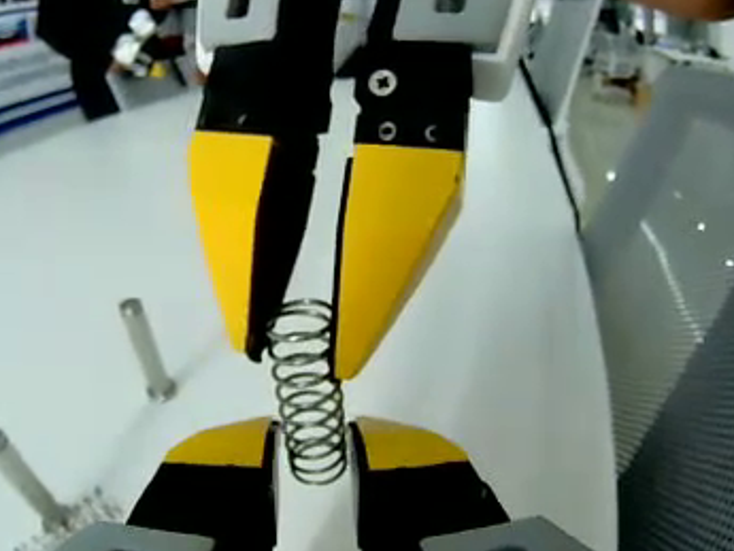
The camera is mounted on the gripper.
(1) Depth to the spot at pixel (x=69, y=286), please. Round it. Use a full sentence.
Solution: The spot at pixel (x=69, y=286) lies at roughly 31 cm from the camera.
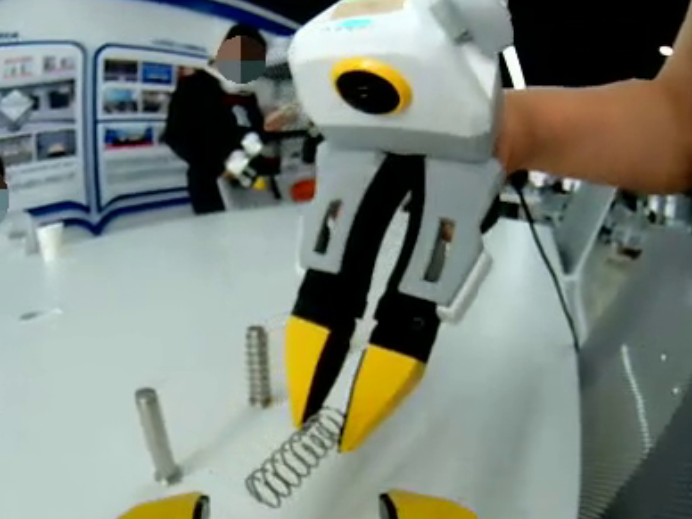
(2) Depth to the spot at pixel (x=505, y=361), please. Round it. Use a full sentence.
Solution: The spot at pixel (x=505, y=361) lies at roughly 32 cm from the camera.
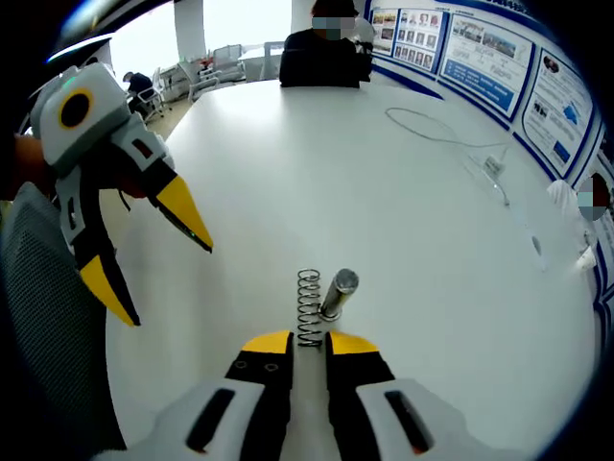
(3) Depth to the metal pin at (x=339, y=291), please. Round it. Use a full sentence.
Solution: The metal pin at (x=339, y=291) lies at roughly 8 cm from the camera.
